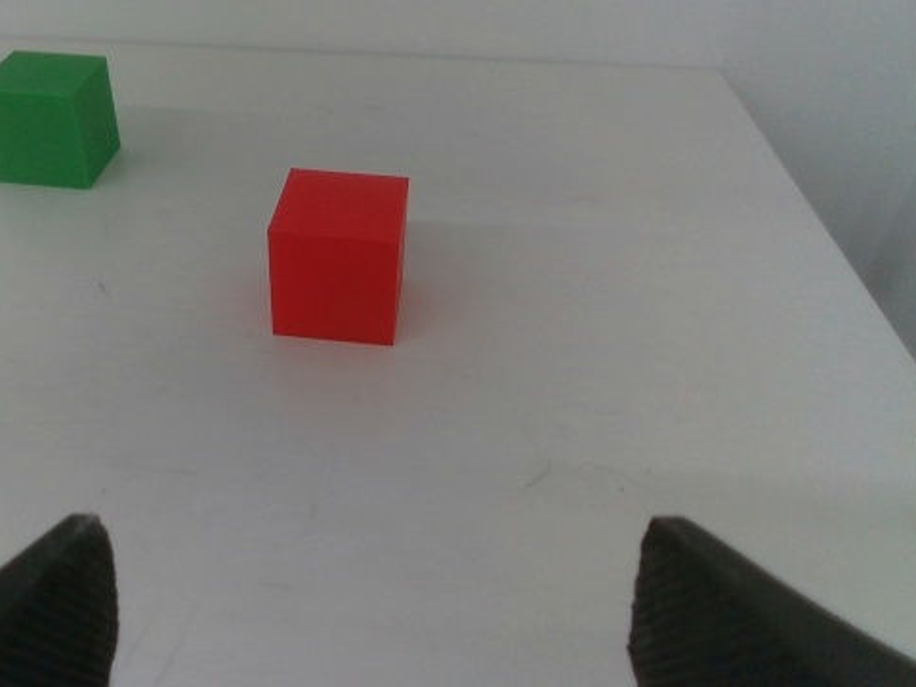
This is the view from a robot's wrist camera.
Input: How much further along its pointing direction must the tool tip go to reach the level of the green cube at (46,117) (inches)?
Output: Around 13.2 in forward.
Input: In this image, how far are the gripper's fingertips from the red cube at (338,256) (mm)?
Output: I'd put it at 220 mm.
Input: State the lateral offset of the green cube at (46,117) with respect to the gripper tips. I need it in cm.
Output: 14.9 cm left.
